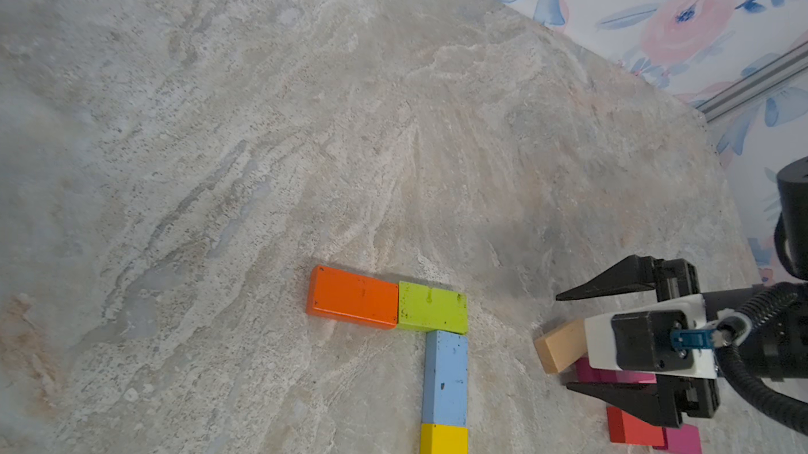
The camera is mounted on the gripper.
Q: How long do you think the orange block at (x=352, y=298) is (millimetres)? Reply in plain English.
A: At full length, the orange block at (x=352, y=298) measures close to 63 mm.
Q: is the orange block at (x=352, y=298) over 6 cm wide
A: No
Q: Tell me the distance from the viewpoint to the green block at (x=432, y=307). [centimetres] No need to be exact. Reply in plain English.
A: From where the picture was taken, the green block at (x=432, y=307) is about 28 cm away.
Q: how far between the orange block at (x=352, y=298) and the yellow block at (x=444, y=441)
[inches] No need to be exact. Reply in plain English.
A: The distance of the orange block at (x=352, y=298) from the yellow block at (x=444, y=441) is about 4 in.
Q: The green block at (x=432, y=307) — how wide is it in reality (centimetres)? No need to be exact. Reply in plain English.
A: Edge to edge, the green block at (x=432, y=307) spans 3 cm.
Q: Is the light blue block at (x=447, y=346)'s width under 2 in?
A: Yes
